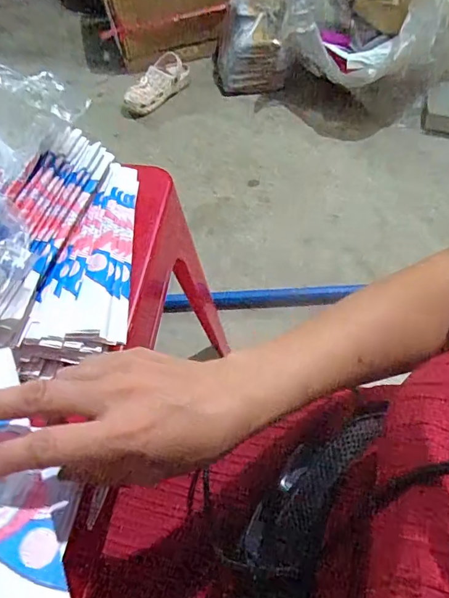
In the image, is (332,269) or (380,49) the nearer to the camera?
(332,269)

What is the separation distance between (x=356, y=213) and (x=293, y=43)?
53.4 cm

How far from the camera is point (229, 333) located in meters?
0.95

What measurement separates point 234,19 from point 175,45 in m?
0.20

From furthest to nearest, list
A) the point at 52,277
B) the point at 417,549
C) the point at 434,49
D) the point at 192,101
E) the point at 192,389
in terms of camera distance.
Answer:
the point at 192,101
the point at 434,49
the point at 52,277
the point at 192,389
the point at 417,549

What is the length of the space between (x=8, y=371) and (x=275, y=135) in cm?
120.3

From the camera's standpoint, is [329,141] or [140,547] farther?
[329,141]

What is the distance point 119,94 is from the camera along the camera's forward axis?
4.615 ft

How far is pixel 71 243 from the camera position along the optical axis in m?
0.39

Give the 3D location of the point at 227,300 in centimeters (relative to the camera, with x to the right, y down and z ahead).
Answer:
(0.7, 0.3, 97.1)

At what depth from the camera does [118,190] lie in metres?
0.44

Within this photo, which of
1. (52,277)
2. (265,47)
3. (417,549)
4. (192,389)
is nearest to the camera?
(417,549)

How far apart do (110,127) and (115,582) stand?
4.088 feet

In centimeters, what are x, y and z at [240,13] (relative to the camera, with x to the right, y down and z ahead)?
(4.8, -88.3, 139.6)

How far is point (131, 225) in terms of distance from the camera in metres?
0.43

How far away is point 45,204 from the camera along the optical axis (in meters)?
0.38

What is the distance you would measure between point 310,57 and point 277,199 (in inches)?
17.68

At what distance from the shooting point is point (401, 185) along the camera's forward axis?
46.20 inches

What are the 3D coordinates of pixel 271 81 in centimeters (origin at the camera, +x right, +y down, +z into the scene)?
(14.1, -65.6, 136.0)

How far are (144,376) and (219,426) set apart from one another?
0.172ft

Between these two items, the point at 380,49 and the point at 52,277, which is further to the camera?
the point at 380,49

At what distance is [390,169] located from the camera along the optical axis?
1197 millimetres

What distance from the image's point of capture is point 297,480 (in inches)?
14.57
